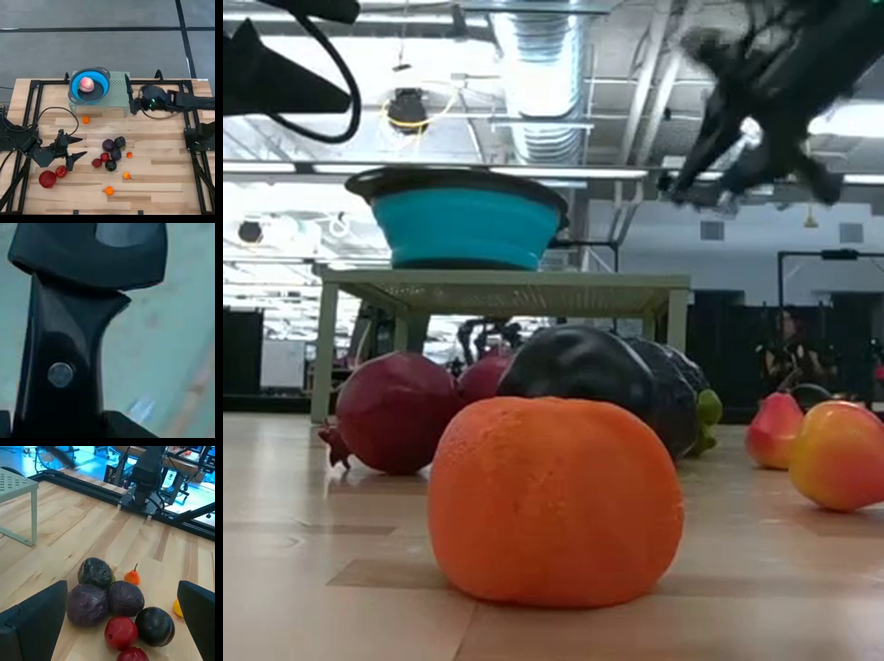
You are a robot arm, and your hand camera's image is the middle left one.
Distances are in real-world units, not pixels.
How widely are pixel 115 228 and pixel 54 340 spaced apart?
2.9 cm

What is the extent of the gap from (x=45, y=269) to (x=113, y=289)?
1.6 centimetres

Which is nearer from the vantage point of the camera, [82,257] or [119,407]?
[82,257]

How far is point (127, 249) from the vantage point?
0.100 meters

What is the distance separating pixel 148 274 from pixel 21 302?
11.4 cm

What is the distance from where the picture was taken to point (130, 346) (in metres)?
0.173

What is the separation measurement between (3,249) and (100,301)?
14.0cm

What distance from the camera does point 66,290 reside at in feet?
0.322

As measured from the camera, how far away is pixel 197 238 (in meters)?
0.185

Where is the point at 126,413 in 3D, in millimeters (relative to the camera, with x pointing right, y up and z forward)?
(6, -31, 163)

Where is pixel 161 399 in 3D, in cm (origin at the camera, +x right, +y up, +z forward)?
(1.9, -2.5, 16.1)

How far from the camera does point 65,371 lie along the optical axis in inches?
3.79

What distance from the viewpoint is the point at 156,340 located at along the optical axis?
6.73 inches

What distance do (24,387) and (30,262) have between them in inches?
1.12

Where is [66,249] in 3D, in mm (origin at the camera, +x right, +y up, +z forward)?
(-10, 18, 97)

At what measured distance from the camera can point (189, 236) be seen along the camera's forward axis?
0.186 meters

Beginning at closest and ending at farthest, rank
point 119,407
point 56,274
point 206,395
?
point 56,274
point 119,407
point 206,395

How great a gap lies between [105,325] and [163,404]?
6.9 centimetres

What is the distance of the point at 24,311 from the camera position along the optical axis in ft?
0.657

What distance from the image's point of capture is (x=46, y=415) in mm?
95

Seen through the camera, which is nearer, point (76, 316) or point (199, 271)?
point (76, 316)

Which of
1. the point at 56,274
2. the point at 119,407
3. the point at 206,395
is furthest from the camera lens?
the point at 206,395
